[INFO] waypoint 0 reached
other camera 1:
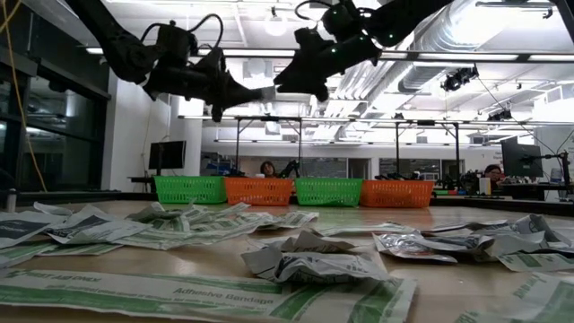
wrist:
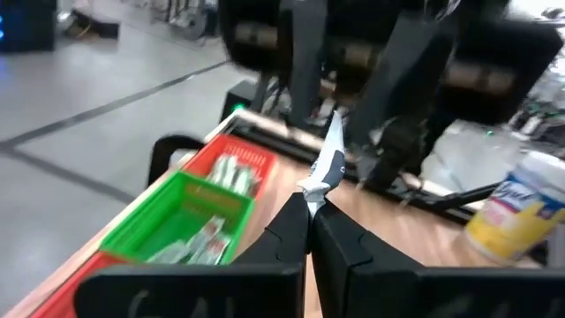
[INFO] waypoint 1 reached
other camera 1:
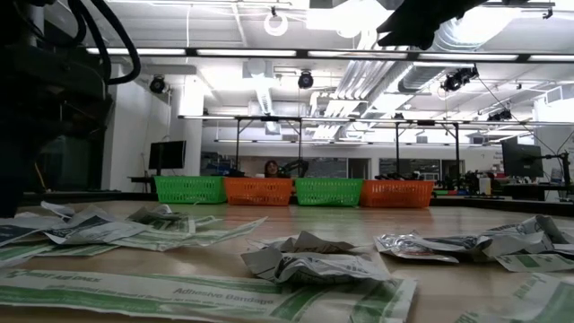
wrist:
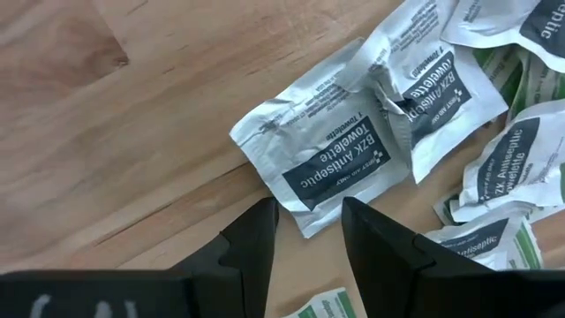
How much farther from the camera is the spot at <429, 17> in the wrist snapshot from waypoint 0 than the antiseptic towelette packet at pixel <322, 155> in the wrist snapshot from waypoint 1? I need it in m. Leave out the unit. 0.05
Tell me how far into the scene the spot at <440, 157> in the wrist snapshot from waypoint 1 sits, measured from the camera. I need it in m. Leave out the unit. 0.10
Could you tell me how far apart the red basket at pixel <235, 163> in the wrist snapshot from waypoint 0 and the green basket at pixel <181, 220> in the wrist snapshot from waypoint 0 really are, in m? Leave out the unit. 0.13
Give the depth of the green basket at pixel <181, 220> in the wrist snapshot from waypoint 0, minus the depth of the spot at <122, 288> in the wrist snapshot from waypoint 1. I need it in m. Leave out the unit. 0.34
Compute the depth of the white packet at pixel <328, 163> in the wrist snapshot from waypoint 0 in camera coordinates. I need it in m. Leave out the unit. 0.10
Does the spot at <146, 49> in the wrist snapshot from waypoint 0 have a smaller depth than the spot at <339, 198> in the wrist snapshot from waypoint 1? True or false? false
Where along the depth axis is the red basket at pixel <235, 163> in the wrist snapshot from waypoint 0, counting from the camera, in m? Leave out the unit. 0.47
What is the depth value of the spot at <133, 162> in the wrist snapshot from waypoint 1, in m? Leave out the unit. 0.09
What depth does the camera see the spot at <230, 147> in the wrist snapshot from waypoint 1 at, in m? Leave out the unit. 0.09
